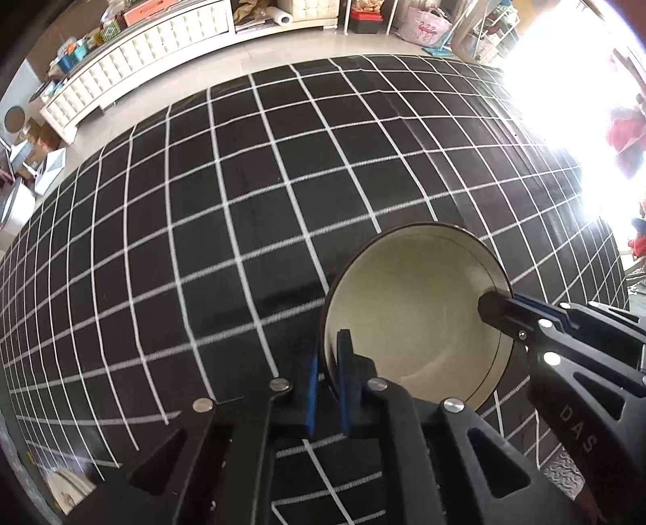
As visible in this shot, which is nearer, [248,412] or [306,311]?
[248,412]

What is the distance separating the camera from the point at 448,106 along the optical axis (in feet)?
0.742

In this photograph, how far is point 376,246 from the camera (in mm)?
115

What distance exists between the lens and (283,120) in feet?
0.660

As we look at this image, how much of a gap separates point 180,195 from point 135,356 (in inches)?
5.52

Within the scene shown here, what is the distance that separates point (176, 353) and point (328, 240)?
141mm

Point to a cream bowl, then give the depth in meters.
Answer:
(420, 315), 0.125 meters

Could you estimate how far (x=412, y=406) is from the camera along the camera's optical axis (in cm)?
5.9

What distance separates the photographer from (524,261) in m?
0.184

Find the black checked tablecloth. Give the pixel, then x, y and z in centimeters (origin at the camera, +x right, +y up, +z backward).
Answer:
(242, 194), at (-6.6, 6.0, -18.1)

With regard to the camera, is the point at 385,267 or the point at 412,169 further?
the point at 412,169

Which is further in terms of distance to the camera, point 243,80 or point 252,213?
point 243,80

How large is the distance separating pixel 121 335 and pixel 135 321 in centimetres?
2.3

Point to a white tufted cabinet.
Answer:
(133, 61)

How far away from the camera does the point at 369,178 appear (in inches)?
7.52

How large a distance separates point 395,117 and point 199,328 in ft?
0.855

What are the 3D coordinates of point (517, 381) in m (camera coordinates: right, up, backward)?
(0.174, -0.101, -0.158)

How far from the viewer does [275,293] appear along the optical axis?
0.166 metres

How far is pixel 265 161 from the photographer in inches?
7.45

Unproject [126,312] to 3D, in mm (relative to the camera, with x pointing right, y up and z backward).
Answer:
(-164, -35, -153)
